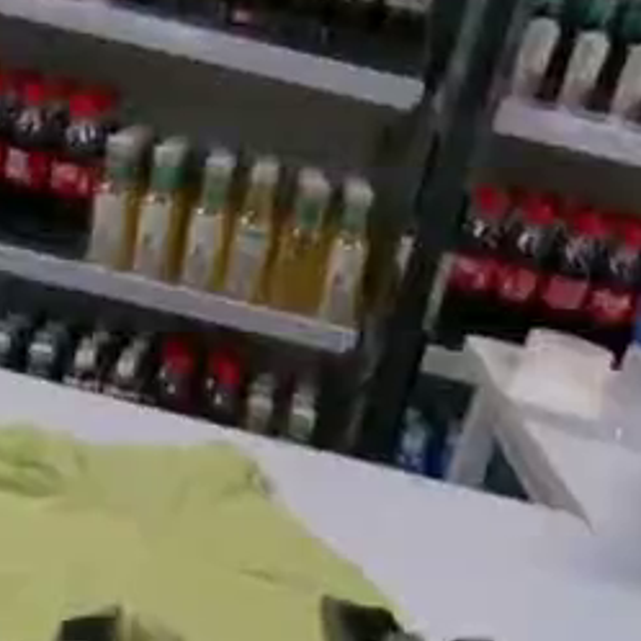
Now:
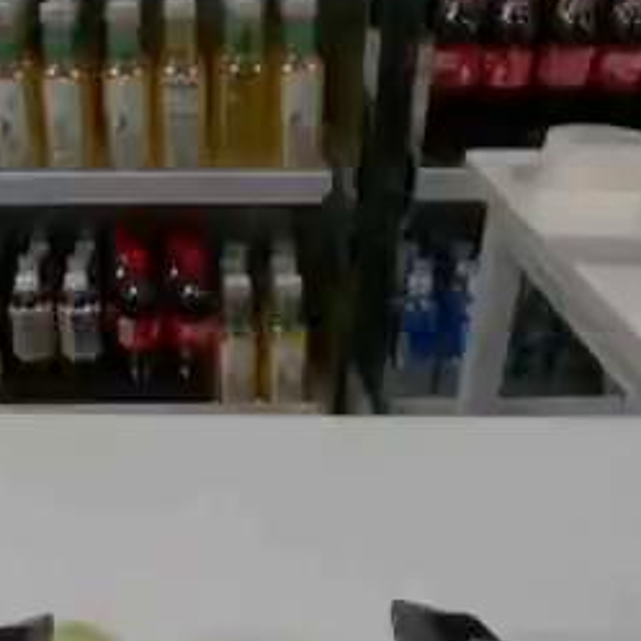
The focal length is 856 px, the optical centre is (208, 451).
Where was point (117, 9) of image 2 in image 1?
[215, 164]
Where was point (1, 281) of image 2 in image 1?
[63, 354]
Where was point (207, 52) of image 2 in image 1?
[278, 215]
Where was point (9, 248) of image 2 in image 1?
[75, 331]
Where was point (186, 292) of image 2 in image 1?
[217, 400]
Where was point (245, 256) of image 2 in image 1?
[273, 385]
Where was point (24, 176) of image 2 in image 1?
[107, 273]
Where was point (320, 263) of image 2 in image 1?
[334, 408]
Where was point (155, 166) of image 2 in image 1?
[215, 291]
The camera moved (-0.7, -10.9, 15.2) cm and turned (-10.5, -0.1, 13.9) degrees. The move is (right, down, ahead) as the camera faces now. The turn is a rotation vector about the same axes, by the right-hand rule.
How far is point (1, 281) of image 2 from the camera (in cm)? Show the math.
Match in image 1: (63, 354)
Lens distortion: small
Corrected for the turn = (63, 354) rotated by (10.5, 0.1, -13.9) degrees = (20, 231)
Parallax in y = 231 - 281 = -50 px
Pixels from centre = 231 - 451 = -220 px
Depth = (focal length * move down - pixels from centre * move ahead) / parallax = (856 * (-10.9) - (-220) * 15.2) / (-50) = (-9330.4 - (-3344)) / (-50) = -5986.4 / (-50) = 119.7 cm
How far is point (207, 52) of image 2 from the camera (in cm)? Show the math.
Match in image 1: (278, 215)
Lens distortion: small
Corrected for the turn = (278, 215) rotated by (10.5, 0.1, -13.9) degrees = (202, 25)
Parallax in y = 25 - 52 = -27 px
Pixels from centre = 25 - 451 = -426 px
Depth = (focal length * move down - pixels from centre * move ahead) / parallax = (856 * (-10.9) - (-426) * 15.2) / (-27) = (-9330.4 - (-6475.2)) / (-27) = -2855.2 / (-27) = 105.7 cm
